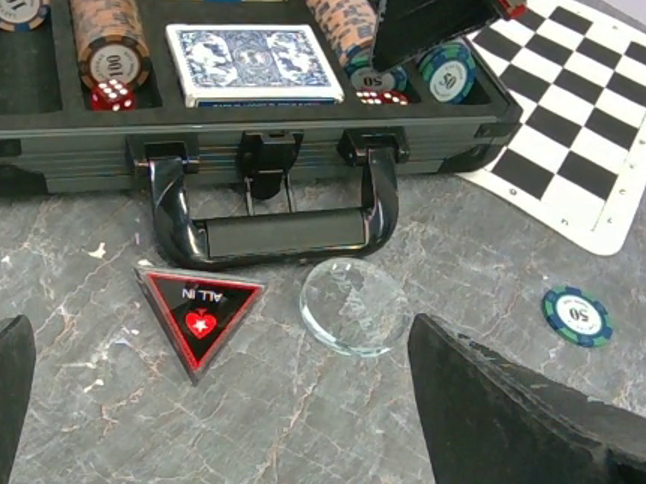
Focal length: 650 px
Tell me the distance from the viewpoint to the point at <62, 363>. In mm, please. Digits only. 281
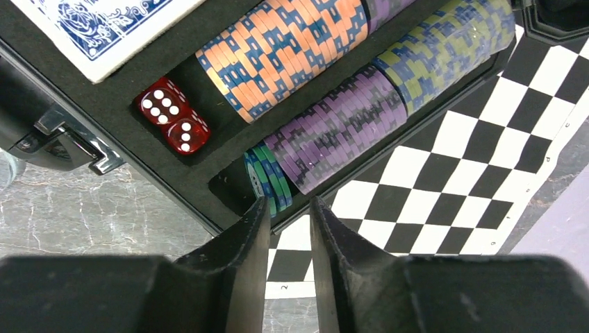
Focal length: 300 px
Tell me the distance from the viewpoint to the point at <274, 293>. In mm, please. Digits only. 280
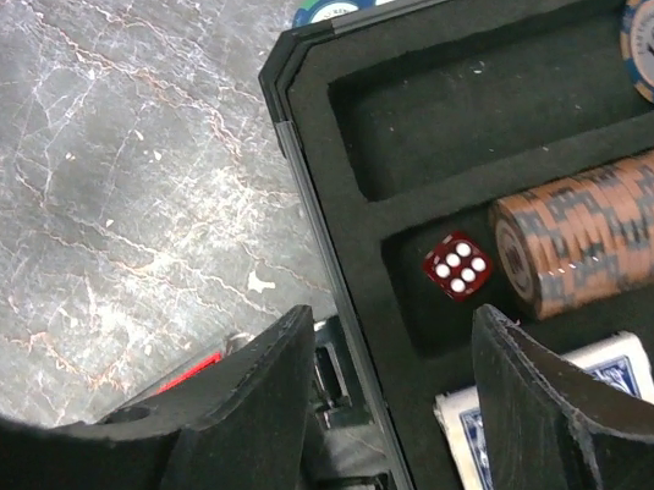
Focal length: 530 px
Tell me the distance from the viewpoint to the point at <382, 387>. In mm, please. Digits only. 161
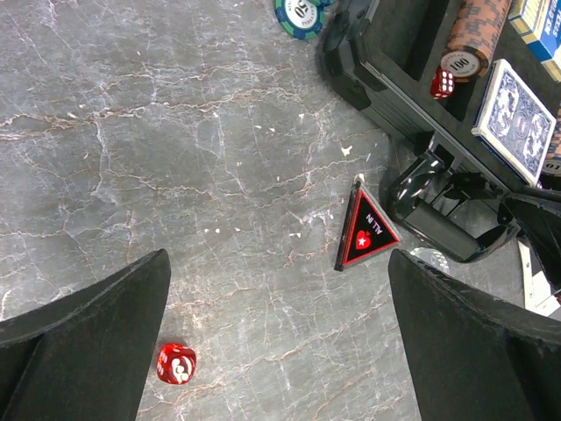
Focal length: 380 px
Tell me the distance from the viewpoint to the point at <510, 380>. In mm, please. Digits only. 70
